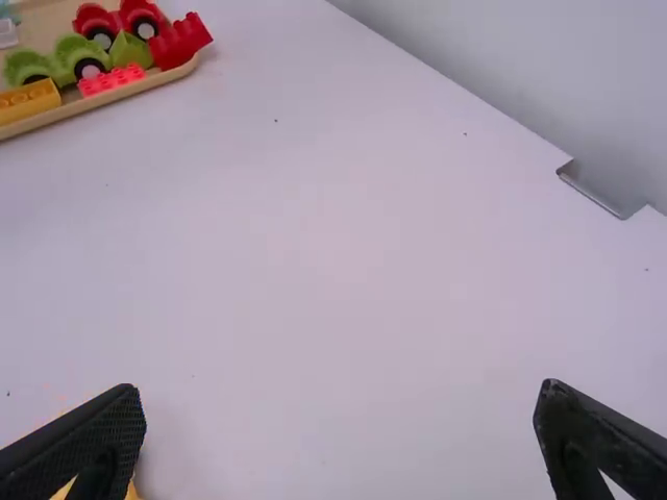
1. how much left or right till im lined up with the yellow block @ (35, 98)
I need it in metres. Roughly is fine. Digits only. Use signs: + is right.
-0.27
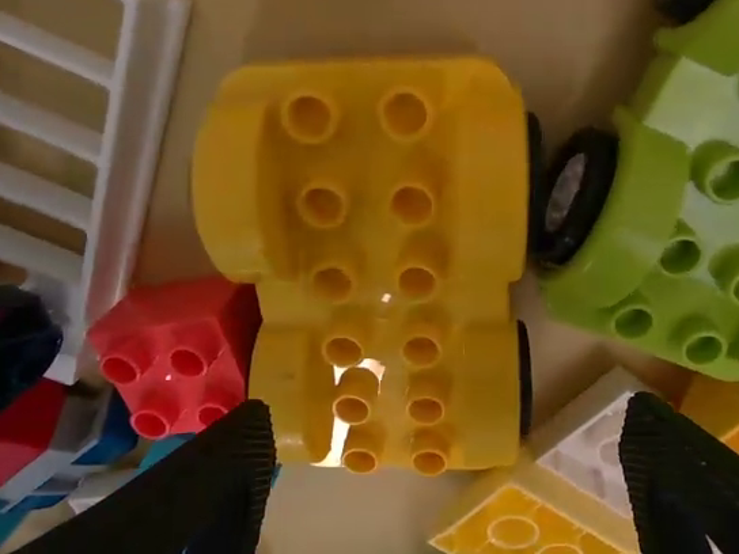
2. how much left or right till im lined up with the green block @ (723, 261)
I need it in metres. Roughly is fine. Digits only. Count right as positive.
0.05
